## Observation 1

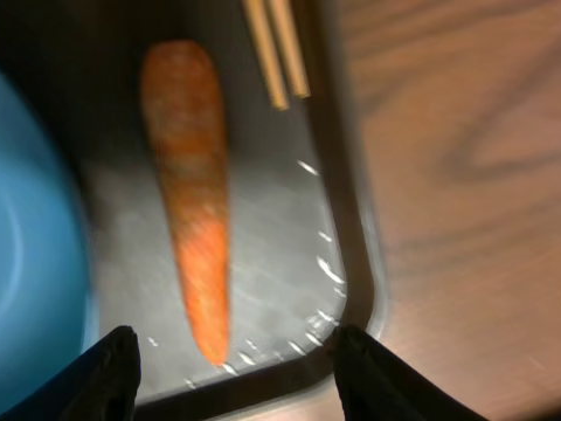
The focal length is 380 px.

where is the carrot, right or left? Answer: Left
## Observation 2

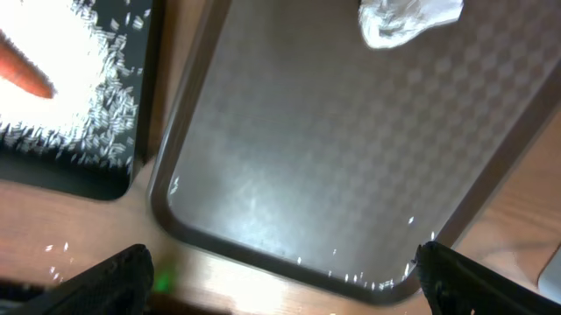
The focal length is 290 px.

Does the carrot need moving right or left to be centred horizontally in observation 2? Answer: Right
